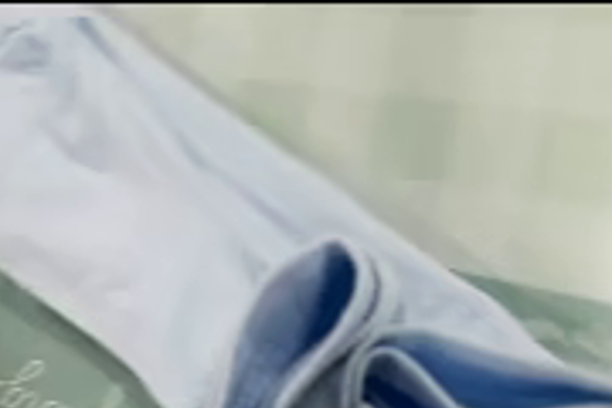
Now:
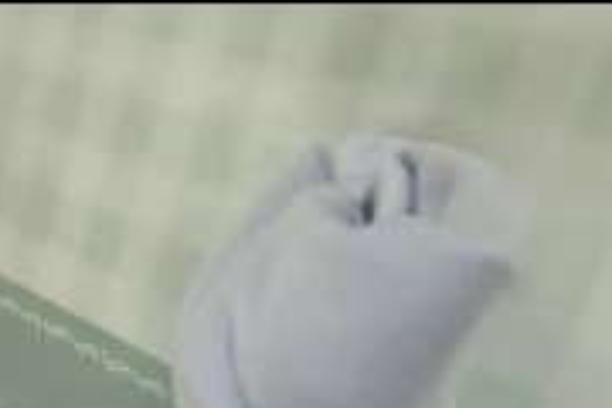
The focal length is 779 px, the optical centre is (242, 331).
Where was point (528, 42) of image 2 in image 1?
out of view
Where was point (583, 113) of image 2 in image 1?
out of view
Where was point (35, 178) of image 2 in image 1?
out of view
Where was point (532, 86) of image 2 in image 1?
out of view
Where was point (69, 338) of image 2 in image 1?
out of view
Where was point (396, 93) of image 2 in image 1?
out of view
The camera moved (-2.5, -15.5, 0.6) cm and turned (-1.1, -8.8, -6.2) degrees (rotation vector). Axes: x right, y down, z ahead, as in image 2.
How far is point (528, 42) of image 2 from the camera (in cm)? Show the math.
Match in image 1: out of view, so can't triangulate
Estimated depth ≈ 38.7 cm
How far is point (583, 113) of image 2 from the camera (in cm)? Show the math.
Match in image 1: out of view, so can't triangulate
Estimated depth ≈ 37.5 cm
